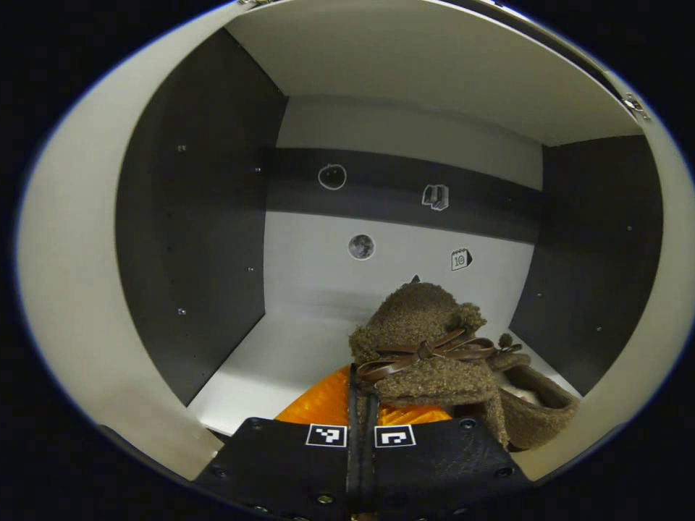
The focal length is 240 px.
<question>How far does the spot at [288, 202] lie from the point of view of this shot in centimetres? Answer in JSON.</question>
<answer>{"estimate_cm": 35.1}</answer>
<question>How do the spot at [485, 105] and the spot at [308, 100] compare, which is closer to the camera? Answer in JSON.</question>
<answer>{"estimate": "spot at [485, 105]"}</answer>
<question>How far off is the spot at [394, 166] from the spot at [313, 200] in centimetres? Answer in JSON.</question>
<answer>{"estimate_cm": 13.8}</answer>
